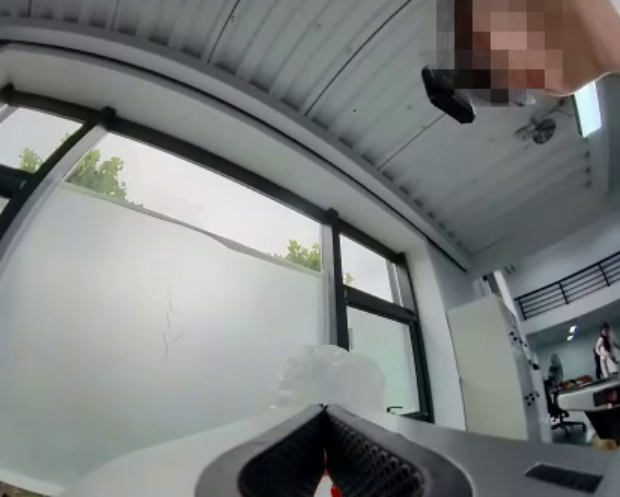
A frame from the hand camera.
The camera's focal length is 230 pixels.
Estimate how far from the lens the spot at pixel (447,401) is.
A. 4.0ft
B. 2.9ft
A. 4.0ft
Report the depth value at the spot at pixel (220,258).
A. 2.5ft
B. 3.6ft
B. 3.6ft
Compare the spot at pixel (206,122) with the spot at pixel (294,187): which one is closer to the camera?
A. the spot at pixel (294,187)
B. the spot at pixel (206,122)
B. the spot at pixel (206,122)
Depth estimate for the spot at pixel (226,140), please.
A. 0.4ft
B. 2.0ft
C. 4.3ft
D. 0.9ft
C. 4.3ft
Do you think the spot at pixel (360,399) or the spot at pixel (258,201) is closer to the camera?
A. the spot at pixel (258,201)
B. the spot at pixel (360,399)
B. the spot at pixel (360,399)
